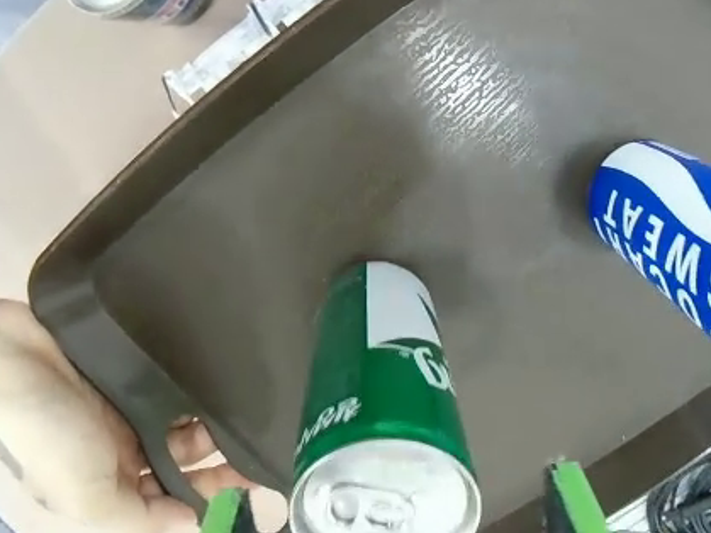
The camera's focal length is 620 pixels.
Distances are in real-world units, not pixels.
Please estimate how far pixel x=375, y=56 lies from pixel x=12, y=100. Best guess: 34.9 centimetres.
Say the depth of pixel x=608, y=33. I'd estimate 22.1 centimetres.
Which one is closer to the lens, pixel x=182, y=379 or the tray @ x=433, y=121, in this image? It's the tray @ x=433, y=121.
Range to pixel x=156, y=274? Estimated at 25.1 centimetres.
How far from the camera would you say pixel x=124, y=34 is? Roughly 41.1 centimetres from the viewpoint.
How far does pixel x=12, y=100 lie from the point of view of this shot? Around 42.5 centimetres.
